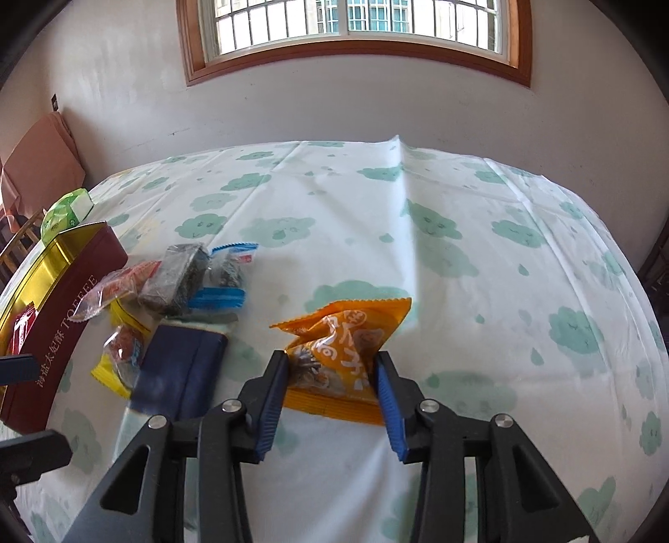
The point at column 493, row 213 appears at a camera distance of 23.5 centimetres.
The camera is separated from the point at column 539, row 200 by 26.4 centimetres.
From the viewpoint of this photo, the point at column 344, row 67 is 72.9 centimetres away.
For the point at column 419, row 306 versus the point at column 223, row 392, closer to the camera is the point at column 223, row 392.
